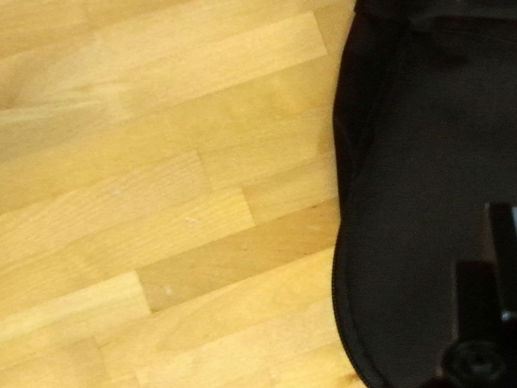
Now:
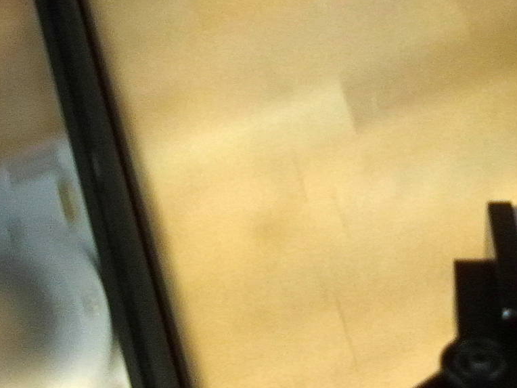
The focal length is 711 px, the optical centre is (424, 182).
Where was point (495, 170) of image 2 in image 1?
[276, 346]
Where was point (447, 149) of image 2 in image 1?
[234, 329]
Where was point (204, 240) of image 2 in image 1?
out of view
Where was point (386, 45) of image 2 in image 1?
[177, 234]
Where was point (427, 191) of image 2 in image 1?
[217, 367]
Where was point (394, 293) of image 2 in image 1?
out of view
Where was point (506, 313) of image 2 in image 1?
on the gripper
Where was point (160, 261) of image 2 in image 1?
out of view
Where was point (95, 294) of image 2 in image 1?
out of view
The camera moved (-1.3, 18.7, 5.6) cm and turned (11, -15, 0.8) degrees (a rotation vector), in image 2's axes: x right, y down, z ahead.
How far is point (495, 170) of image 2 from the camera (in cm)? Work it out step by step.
In image 1: (276, 346)
Lens distortion: small
Without the rotation = (276, 346) rotated by (-11, 15, -0.8) degrees = (465, 495)
Shift in y = 495 - 170 = 325 px
Pixels from centre = 495 - 182 = 313 px
Depth = (focal length * move down - pixels from centre * move ahead) / shift = (711 * 18.7 - 313 * 5.6) / 325 = (13295.7 - 1752.8) / 325 = 11542.9 / 325 = 35.5 cm
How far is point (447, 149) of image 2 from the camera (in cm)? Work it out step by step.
In image 1: (234, 329)
Lens distortion: small
Without the rotation = (234, 329) rotated by (-11, 15, -0.8) degrees = (423, 473)
Shift in y = 473 - 149 = 324 px
Pixels from centre = 473 - 182 = 291 px
Depth = (focal length * move down - pixels from centre * move ahead) / shift = (711 * 18.7 - 291 * 5.6) / 324 = (13295.7 - 1629.6) / 324 = 11666.1 / 324 = 36.0 cm
